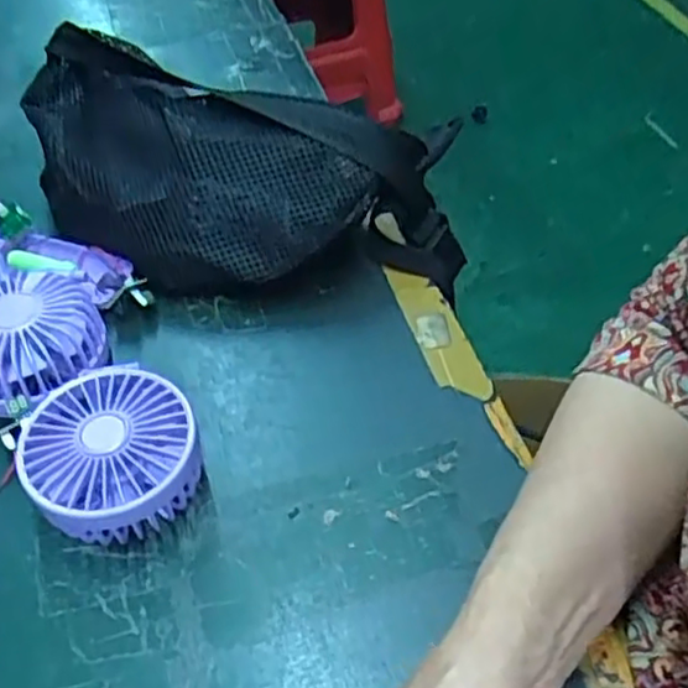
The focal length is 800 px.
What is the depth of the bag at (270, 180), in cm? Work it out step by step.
Edges: (39, 136), (458, 241)
Physical size ≈ 27.0 cm
Size in pixels = √((458 − 39)² + (241 − 136)²) = 432 px
Depth = focal length × physical size / size in pixels = 800 × 27.0 / 432 = 50.0 cm
